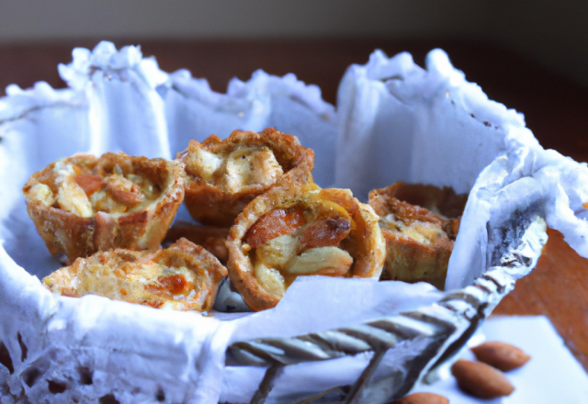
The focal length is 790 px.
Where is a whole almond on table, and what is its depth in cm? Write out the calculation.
Location: (501, 355)
Edge pixels: (471, 350), (528, 360)
Apparent span = sqrt((528 - 471)^2 + (360 - 350)^2) = 58 px
Real span: about 2.0 cm
Distance = focal length * real span / apparent span = 790 * 2.0 / 58 = 27.2 cm
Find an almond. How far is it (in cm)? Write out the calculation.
Location: (480, 379)
Edge pixels: (451, 368), (512, 391)
Apparent span = sqrt((512 - 451)^2 + (391 - 368)^2) = 65 px
Real span: about 2.1 cm
Distance = focal length * real span / apparent span = 790 * 2.1 / 65 = 25.5 cm
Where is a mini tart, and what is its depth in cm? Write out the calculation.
Location: (144, 277)
Edge pixels: (43, 279), (225, 274)
Apparent span = sqrt((225 - 43)^2 + (279 - 274)^2) = 182 px
Real span: about 5.6 cm
Distance = focal length * real span / apparent span = 790 * 5.6 / 182 = 24.3 cm
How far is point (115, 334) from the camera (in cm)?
20.4
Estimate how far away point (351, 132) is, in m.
0.330
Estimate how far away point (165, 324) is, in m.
0.203
